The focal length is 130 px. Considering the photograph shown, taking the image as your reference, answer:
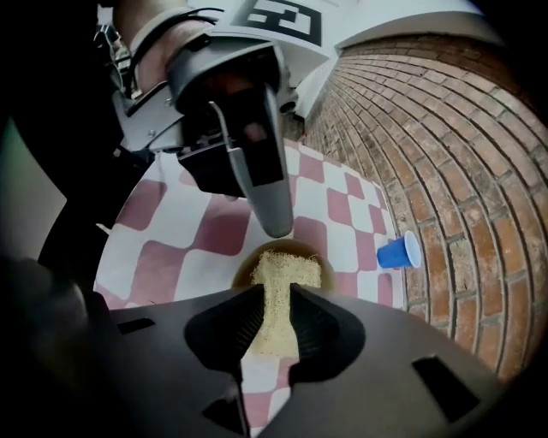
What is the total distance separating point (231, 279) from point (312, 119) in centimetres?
197.0

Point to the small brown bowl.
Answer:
[241, 269]

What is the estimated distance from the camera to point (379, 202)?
0.337m

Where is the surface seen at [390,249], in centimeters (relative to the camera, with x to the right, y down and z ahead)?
(23.5, 5.9, 21.1)

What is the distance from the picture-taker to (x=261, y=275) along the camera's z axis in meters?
0.119

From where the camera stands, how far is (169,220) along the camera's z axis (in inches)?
6.10

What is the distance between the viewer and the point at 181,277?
0.133 meters

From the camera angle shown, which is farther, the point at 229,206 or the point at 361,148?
the point at 361,148

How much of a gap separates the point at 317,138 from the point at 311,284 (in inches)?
55.41

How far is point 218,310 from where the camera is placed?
56 mm

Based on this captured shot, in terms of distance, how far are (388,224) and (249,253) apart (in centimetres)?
38.9

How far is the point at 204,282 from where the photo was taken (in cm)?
14.0

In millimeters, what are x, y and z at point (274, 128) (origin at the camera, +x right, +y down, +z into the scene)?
(-1, -52, 64)

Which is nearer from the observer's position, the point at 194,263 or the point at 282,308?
the point at 282,308

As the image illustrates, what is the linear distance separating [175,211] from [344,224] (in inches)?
11.96

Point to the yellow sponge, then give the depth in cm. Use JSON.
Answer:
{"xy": [286, 265], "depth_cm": 12.7}

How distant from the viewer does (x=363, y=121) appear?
0.526 metres

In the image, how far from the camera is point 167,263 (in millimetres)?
133

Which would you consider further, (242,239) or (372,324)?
(242,239)
